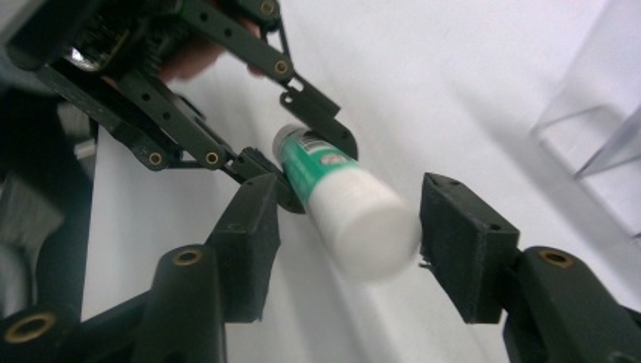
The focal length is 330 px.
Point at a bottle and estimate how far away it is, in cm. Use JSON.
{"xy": [366, 221], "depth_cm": 9.4}
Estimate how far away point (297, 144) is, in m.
0.14
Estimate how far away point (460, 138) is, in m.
0.22
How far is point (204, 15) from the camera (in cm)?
12.0
